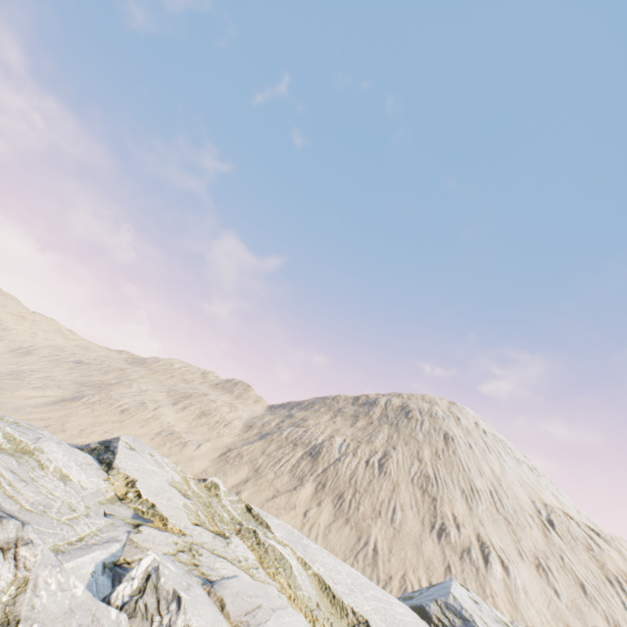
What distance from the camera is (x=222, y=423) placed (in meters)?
79.5

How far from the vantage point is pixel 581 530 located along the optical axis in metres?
56.3

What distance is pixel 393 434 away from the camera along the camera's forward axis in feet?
242

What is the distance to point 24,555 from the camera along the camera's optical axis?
6.05m

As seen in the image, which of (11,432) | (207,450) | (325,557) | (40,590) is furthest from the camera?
(207,450)

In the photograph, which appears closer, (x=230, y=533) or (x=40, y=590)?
(x=40, y=590)

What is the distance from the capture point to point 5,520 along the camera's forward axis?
238 inches

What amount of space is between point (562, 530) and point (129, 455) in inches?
2840

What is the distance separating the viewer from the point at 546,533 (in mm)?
52812

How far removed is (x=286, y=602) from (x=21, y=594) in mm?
10596

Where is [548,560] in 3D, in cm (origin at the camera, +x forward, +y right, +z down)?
(4691, 3511, 3701)

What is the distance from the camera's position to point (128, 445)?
16719 mm

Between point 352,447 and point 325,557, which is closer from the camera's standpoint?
point 325,557

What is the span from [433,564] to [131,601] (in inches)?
1865

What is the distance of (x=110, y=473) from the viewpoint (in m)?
14.3

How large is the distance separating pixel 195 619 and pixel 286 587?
28.5ft

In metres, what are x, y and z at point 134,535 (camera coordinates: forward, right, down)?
(11.59, -6.61, 8.21)

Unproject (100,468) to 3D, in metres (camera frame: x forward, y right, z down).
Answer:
(14.73, -10.01, 7.29)

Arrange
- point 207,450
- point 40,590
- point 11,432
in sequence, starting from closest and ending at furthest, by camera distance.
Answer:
point 40,590 → point 11,432 → point 207,450

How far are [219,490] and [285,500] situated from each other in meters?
37.7

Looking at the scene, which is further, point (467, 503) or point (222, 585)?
point (467, 503)

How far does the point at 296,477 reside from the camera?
5703cm

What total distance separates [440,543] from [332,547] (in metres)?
16.0
